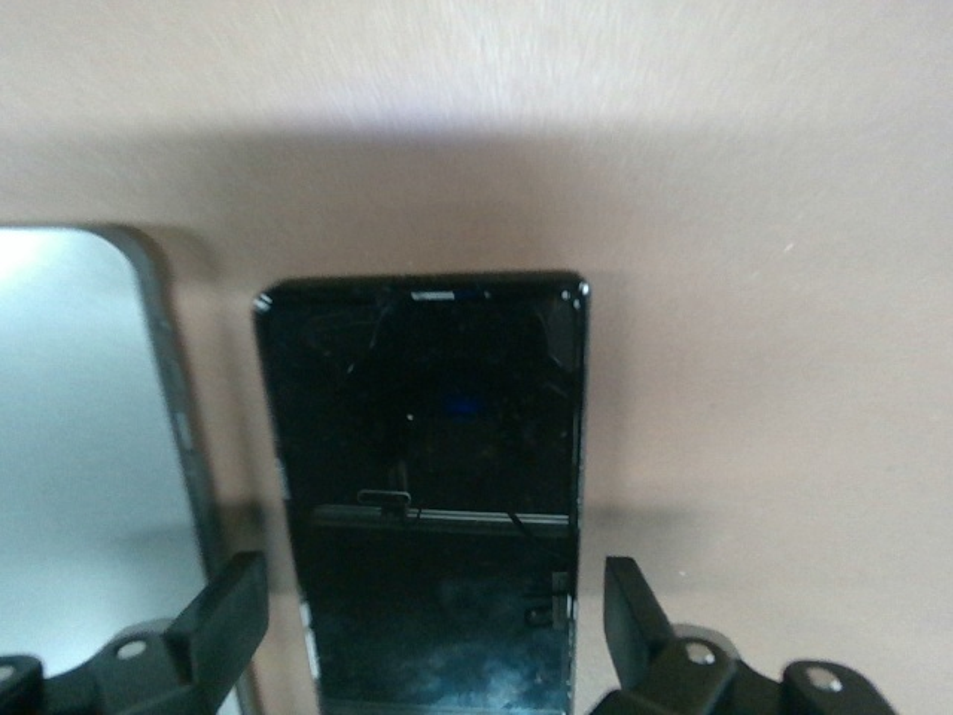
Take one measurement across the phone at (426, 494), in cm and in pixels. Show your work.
Real span ≈ 6.7 cm
Edges: (285, 496), (580, 492)
Apparent span = sqrt((580 - 285)^2 + (496 - 492)^2) = 295 px
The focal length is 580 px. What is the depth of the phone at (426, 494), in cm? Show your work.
Distance from the camera = focal length * real span / apparent span = 580 * 6.7 / 295 = 13.2 cm
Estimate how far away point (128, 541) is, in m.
0.143
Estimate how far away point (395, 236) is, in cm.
12.4
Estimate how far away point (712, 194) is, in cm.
12.2
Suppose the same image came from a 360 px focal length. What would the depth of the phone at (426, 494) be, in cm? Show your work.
Distance from the camera = focal length * real span / apparent span = 360 * 6.7 / 295 = 8.2 cm
